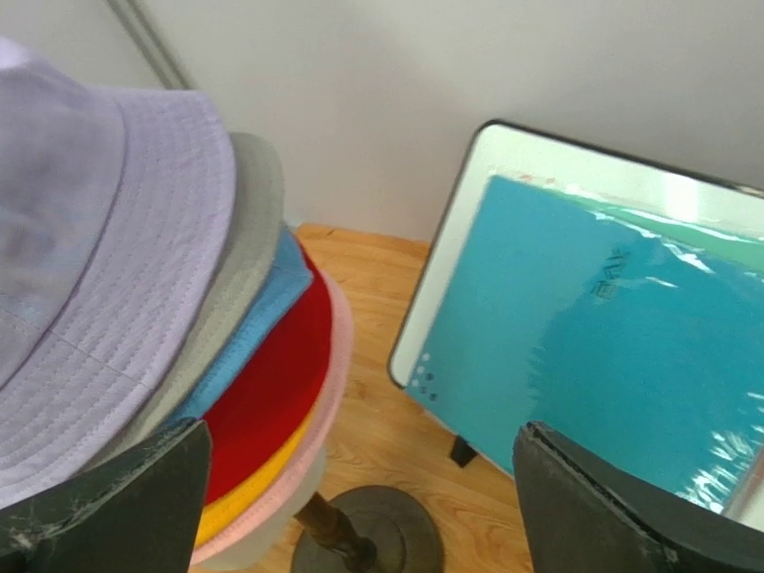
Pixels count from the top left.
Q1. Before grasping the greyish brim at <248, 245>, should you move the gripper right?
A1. no

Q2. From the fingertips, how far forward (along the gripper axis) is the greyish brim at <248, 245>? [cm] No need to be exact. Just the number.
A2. 14

